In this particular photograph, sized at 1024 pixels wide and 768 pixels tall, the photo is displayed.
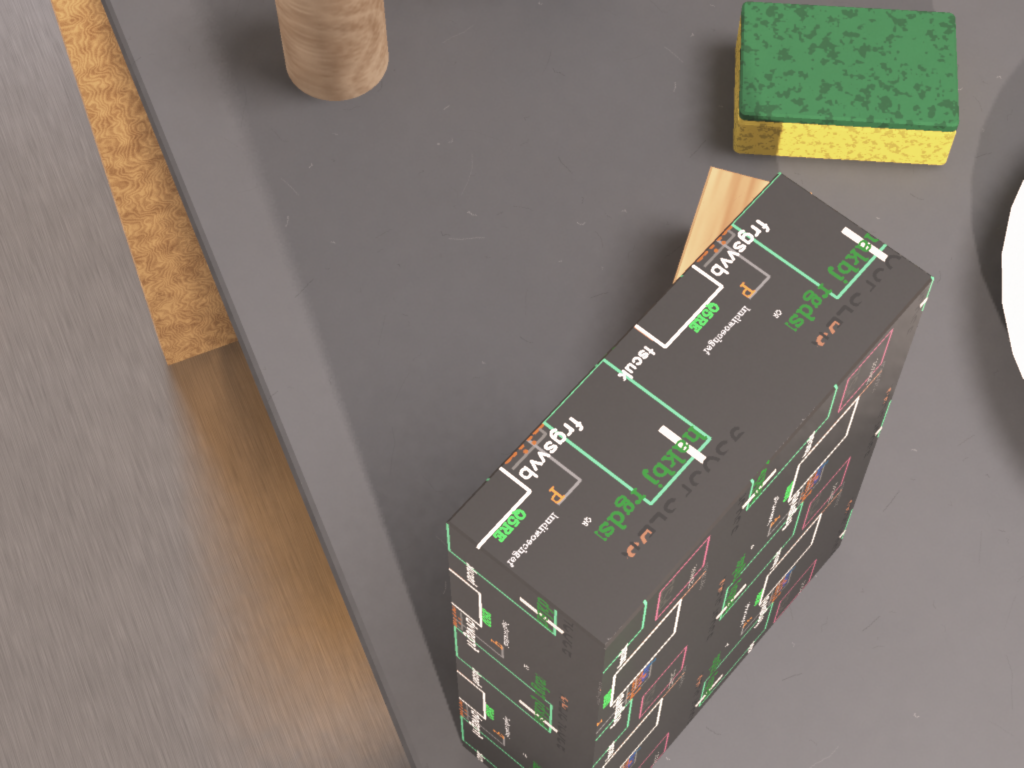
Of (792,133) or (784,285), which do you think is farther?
(792,133)

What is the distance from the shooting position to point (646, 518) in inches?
23.02

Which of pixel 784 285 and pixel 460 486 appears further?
pixel 460 486

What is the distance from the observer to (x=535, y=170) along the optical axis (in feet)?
2.906

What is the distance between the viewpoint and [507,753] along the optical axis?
0.728 m

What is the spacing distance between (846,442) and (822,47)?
26.1 cm

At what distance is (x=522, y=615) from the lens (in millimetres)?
598

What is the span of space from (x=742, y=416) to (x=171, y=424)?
1.135 meters

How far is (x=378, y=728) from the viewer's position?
1.562 m

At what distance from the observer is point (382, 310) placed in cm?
85.4

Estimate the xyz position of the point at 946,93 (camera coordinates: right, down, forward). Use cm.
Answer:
(18.2, -12.2, 86.6)

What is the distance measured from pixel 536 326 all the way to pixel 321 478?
11.0 cm

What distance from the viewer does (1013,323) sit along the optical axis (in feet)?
2.696

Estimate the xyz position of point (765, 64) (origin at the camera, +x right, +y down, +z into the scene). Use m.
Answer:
(0.107, -0.135, 0.873)

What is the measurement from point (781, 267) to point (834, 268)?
0.63 inches

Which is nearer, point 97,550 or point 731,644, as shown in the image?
point 731,644

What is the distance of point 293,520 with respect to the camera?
164.1 centimetres
